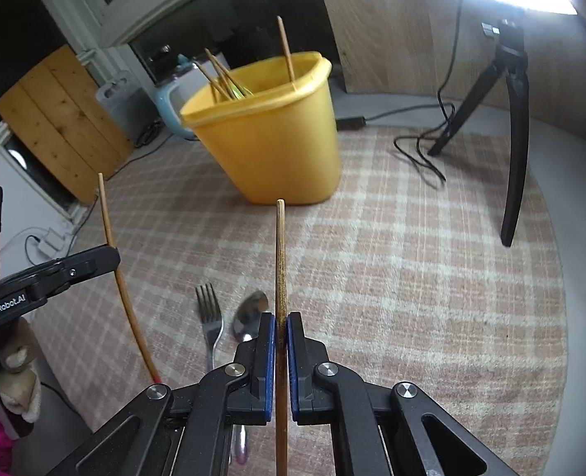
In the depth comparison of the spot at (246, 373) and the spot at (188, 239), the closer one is the spot at (246, 373).
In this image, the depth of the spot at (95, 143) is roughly 502 millimeters.
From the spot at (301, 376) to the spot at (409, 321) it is 144 millimeters.
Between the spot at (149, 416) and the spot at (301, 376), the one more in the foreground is the spot at (149, 416).
